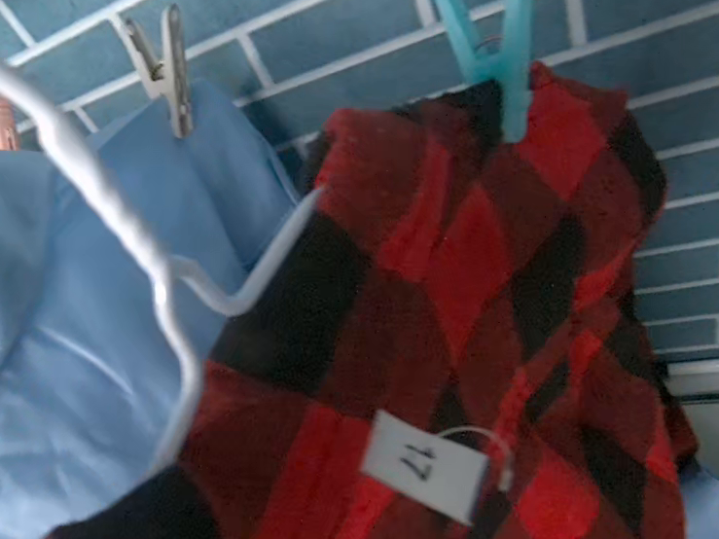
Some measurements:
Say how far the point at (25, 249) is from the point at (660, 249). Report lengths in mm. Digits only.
418
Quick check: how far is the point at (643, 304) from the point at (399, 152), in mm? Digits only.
393
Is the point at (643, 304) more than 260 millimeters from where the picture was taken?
yes
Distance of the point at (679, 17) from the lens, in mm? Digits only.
380
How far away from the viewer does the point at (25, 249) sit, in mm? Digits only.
205
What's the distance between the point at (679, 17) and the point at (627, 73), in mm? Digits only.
31
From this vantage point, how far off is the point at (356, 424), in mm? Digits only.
173
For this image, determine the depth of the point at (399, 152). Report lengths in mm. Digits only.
205
